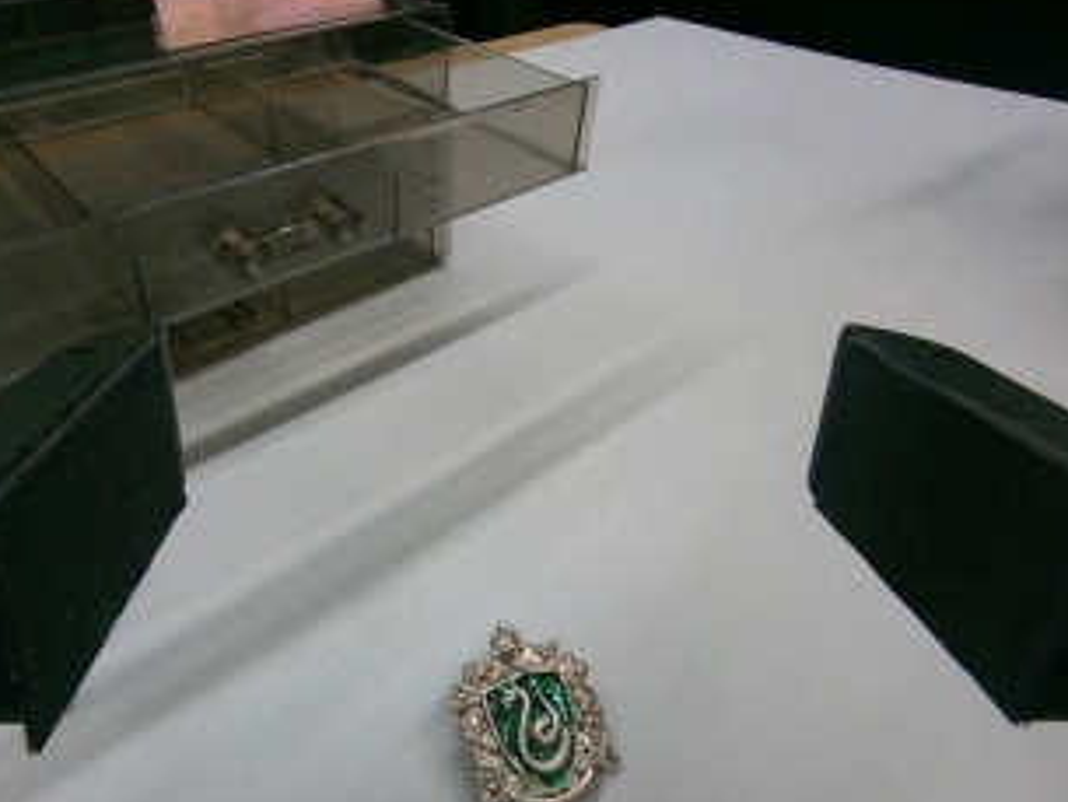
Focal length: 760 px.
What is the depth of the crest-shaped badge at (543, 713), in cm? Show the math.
Physical size ≈ 3.1 cm
Opposite edges: (465, 736), (596, 698)
Size in pixels = √((596 − 465)² + (736 − 698)²) = 136 px
Distance from the camera = focal length × physical size ÷ size in pixels = 760 × 3.1 ÷ 136 = 17.3 cm
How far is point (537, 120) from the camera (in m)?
0.225
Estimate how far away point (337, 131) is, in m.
0.270
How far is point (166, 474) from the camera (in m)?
0.092
